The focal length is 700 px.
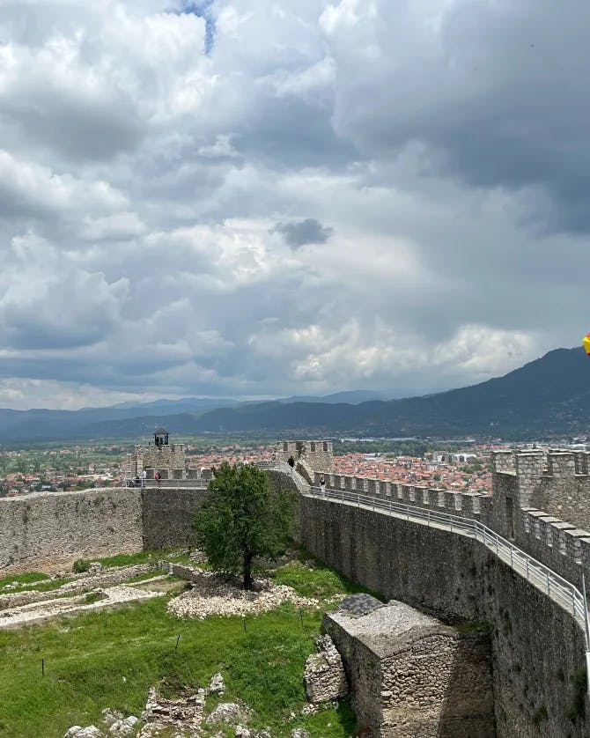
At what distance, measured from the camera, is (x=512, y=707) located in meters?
14.0

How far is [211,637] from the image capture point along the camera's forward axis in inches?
763

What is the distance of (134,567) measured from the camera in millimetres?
29219

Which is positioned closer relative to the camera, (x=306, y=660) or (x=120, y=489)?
(x=306, y=660)

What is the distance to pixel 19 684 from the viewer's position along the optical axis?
1677cm

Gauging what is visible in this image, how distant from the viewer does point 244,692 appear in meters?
17.3

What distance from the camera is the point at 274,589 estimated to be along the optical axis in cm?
2369

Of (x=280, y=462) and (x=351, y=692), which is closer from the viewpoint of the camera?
(x=351, y=692)

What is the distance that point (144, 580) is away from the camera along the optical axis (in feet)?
88.2

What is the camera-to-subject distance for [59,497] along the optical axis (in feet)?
105

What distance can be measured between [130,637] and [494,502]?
11.1 meters

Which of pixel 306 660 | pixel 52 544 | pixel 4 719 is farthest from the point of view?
pixel 52 544

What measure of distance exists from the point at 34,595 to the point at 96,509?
7.54 metres

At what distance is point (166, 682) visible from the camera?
57.4ft

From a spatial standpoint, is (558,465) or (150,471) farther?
(150,471)

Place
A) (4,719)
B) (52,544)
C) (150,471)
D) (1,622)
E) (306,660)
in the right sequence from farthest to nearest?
(150,471)
(52,544)
(1,622)
(306,660)
(4,719)

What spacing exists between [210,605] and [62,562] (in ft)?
39.9

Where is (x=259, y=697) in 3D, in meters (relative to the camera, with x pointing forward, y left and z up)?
(17.11, 0.88, -8.05)

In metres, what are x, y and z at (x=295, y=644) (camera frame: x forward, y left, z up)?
(18.72, -0.01, -7.39)

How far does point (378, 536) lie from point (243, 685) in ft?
22.6

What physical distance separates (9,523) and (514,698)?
23.4 metres

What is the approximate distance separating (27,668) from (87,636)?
9.07 feet

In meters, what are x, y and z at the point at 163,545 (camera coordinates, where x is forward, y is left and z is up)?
(33.75, 6.37, -8.55)
